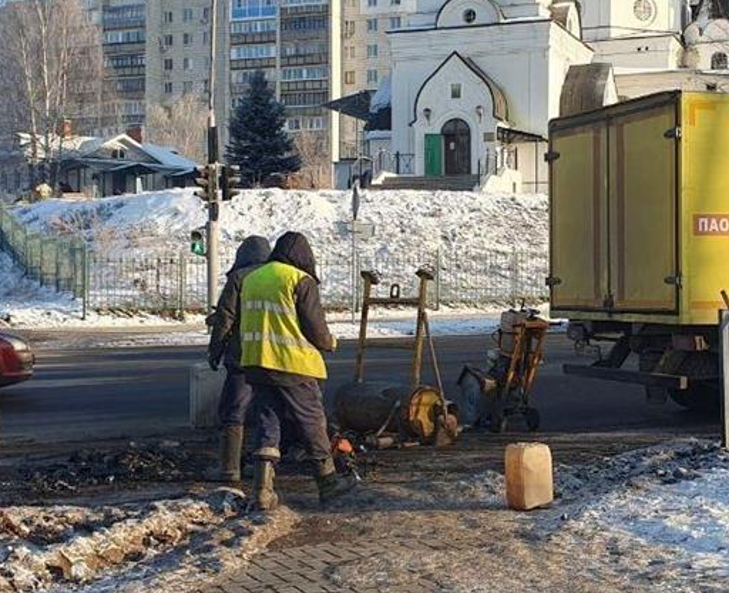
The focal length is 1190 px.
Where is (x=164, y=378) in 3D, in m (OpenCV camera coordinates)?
(-2.80, 1.13, 17.04)

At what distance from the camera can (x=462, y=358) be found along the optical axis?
19.4 m

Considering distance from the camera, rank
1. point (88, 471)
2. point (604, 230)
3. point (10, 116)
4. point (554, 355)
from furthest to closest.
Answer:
point (10, 116) → point (554, 355) → point (604, 230) → point (88, 471)

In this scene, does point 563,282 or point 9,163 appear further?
point 9,163

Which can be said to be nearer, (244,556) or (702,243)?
(244,556)

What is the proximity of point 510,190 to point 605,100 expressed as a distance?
844 centimetres

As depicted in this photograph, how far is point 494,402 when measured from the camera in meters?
11.3

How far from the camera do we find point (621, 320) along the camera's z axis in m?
11.4

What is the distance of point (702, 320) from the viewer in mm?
10600

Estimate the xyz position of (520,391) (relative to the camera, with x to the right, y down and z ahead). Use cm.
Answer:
(149, 90, 1138)

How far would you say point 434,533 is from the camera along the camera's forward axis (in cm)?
736

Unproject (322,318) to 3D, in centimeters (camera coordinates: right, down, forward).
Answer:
(-29, 15, 824)

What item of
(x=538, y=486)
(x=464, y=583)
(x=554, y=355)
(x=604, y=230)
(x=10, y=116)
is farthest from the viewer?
(x=10, y=116)

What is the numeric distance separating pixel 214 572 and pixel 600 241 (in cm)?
641

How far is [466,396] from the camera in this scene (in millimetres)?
11877

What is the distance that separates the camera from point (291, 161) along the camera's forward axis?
2371 inches

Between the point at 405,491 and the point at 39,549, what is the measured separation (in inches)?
106

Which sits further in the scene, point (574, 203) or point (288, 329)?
point (574, 203)

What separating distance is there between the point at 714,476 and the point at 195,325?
22393 mm

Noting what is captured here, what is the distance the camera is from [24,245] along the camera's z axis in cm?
3703

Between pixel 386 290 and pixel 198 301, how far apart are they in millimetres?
5732

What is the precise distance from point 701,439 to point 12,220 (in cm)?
3292

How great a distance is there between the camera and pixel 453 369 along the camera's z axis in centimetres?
1750
